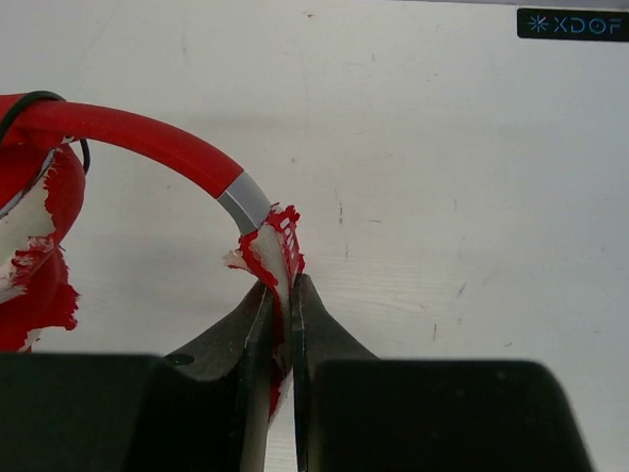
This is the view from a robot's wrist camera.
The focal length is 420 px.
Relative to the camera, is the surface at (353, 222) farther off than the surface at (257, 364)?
yes
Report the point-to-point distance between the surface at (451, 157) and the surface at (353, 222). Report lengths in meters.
approx. 0.11 m
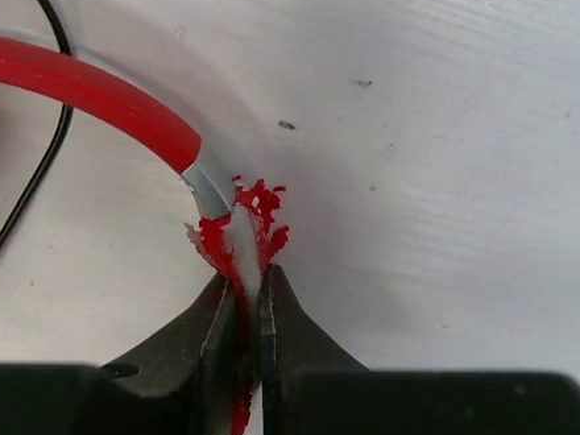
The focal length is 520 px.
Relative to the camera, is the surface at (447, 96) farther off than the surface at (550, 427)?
yes
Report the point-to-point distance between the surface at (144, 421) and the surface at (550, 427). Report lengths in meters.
approx. 0.03 m
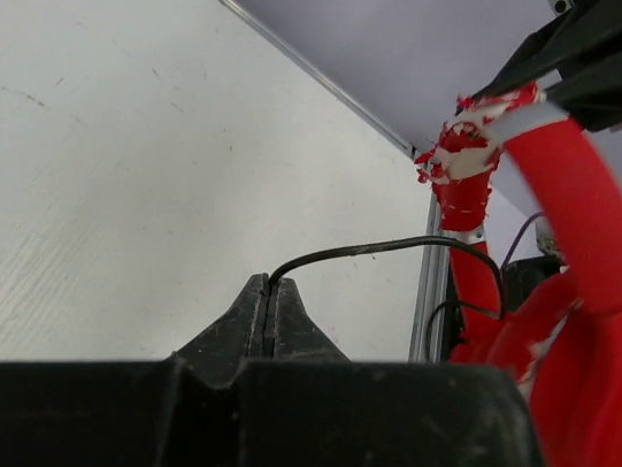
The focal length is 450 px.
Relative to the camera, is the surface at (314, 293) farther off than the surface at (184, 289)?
yes
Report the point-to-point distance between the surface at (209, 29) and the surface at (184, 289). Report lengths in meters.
approx. 0.32 m
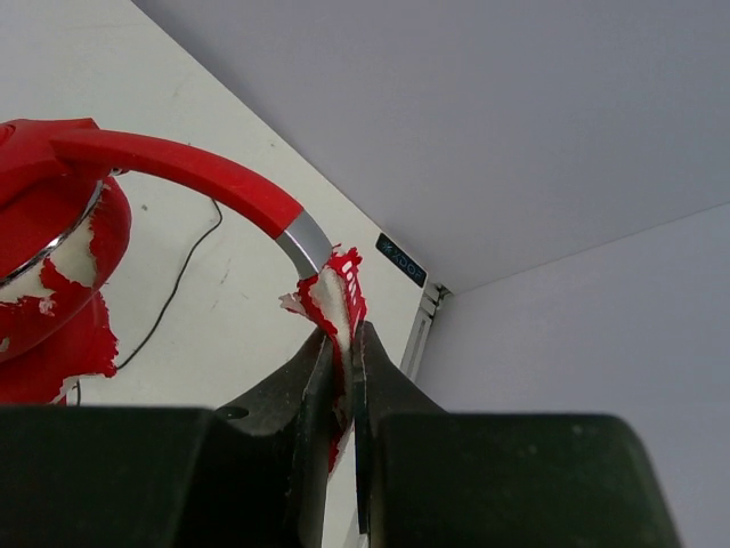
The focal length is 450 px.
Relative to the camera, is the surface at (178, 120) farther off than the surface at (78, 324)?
yes
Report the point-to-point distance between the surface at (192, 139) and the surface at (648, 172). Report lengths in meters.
approx. 0.54 m
